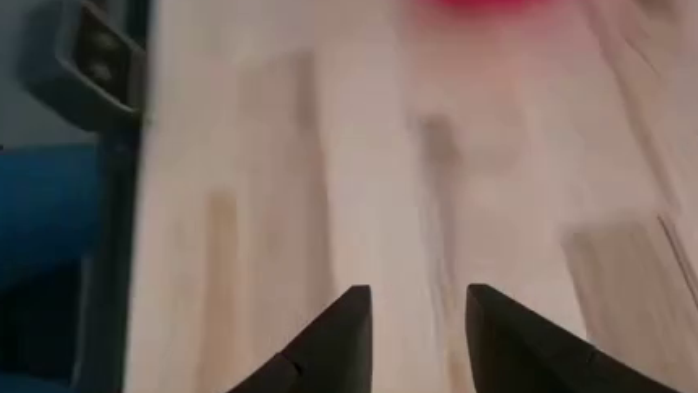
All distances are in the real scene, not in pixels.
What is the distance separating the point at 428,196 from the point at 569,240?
0.188 ft

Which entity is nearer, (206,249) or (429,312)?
(429,312)

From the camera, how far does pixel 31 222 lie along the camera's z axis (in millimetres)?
646

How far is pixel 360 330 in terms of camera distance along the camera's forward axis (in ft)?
0.271

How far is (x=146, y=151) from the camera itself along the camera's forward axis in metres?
0.270

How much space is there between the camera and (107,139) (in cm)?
27.2

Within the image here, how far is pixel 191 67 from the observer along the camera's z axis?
286 mm

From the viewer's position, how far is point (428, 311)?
0.196 metres

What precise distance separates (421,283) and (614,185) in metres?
0.082

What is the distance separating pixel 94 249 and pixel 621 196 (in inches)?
9.05

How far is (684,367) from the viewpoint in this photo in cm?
16.3

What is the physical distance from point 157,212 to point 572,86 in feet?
0.635

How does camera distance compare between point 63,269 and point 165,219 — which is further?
point 63,269

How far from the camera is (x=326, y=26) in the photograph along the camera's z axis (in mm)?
271

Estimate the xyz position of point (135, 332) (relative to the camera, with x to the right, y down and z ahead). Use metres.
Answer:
(-0.091, 0.059, 0.228)

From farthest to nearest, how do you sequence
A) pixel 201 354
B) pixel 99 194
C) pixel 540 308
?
pixel 99 194 → pixel 201 354 → pixel 540 308

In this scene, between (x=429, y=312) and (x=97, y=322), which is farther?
(x=97, y=322)

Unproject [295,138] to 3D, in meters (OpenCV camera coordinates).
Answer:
(-0.024, -0.027, 0.247)

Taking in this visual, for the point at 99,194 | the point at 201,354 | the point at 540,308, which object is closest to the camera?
the point at 540,308

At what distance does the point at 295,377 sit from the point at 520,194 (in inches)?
6.23

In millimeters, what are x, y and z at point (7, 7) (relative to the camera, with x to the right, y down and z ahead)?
(-1059, -586, 1706)

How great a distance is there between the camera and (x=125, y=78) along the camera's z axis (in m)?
0.266
